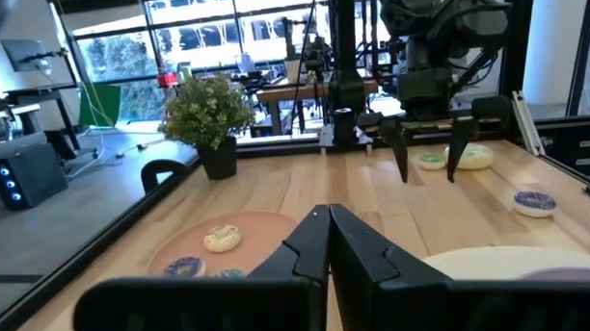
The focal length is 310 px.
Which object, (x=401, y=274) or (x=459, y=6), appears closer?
(x=401, y=274)

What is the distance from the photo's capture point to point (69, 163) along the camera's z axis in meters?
3.589

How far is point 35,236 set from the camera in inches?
89.02

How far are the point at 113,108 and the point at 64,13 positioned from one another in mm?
1306

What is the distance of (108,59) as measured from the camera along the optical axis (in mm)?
3995

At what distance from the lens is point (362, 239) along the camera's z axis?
77 millimetres

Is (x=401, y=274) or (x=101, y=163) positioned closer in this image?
(x=401, y=274)

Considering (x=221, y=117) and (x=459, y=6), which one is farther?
(x=221, y=117)

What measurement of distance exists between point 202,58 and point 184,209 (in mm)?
3730

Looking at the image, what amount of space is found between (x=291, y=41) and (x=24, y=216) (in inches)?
102.73

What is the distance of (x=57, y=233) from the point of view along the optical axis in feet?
7.434

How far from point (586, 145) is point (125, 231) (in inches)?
37.61

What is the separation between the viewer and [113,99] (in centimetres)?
382.9

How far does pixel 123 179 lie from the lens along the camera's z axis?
321.3 centimetres

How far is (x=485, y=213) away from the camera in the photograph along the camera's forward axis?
0.438m

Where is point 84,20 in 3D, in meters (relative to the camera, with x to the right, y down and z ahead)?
(-2.593, -1.788, 3.873)

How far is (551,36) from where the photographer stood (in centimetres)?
310.9

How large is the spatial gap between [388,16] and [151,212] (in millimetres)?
520

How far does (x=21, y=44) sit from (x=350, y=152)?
4014 mm

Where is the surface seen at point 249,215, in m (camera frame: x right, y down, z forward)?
(-0.068, 0.074, 0.472)

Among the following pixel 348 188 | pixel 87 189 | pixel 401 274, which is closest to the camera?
pixel 401 274

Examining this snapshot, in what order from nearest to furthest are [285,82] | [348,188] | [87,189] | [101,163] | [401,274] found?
[401,274] < [348,188] < [285,82] < [87,189] < [101,163]

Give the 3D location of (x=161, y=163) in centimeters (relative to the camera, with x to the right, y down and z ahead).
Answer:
(-30.3, -0.6, 71.6)
